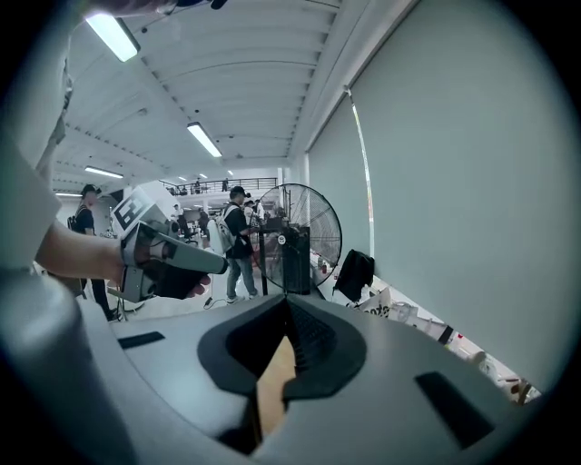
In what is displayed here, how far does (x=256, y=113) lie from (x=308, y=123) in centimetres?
89.3

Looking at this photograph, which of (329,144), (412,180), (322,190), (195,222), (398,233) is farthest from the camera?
(195,222)

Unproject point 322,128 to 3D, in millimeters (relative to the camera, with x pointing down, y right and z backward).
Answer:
(-1616, 495, -1880)

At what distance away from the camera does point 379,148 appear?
3.126 feet

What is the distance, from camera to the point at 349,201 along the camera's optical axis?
60.89 inches

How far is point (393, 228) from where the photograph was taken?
37.04 inches

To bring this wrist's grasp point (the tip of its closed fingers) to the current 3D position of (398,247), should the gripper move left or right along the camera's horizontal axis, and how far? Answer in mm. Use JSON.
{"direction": "right", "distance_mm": 826}

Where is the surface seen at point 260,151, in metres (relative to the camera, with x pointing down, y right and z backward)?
(-2.078, -0.810, -3.308)

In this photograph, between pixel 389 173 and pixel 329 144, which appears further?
pixel 329 144

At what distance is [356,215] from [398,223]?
0.571m

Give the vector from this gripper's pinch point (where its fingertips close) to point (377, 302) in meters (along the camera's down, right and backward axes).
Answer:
(0.520, 0.677, -0.798)

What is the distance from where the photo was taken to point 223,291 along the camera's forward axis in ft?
7.733

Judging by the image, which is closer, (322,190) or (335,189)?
(335,189)

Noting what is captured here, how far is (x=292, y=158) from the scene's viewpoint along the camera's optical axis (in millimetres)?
3437

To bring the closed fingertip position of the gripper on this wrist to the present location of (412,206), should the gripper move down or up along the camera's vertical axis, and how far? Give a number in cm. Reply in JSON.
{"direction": "up", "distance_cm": 20.8}

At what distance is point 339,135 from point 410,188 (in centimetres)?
120.5

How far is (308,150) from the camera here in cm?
270.2

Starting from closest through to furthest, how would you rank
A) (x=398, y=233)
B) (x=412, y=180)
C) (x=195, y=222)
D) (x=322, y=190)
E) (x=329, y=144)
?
(x=412, y=180)
(x=398, y=233)
(x=329, y=144)
(x=322, y=190)
(x=195, y=222)

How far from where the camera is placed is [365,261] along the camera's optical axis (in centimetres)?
121.7

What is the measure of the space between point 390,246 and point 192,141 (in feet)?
12.485

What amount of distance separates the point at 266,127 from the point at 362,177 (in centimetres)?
219.3

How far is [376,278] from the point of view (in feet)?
3.837

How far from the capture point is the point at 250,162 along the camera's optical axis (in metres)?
3.687

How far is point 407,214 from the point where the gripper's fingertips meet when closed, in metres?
1.079

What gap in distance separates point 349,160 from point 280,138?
206.2 cm

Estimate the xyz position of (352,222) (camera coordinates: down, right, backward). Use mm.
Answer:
(-91, 709, -1522)

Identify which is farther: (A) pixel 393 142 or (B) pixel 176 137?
(B) pixel 176 137
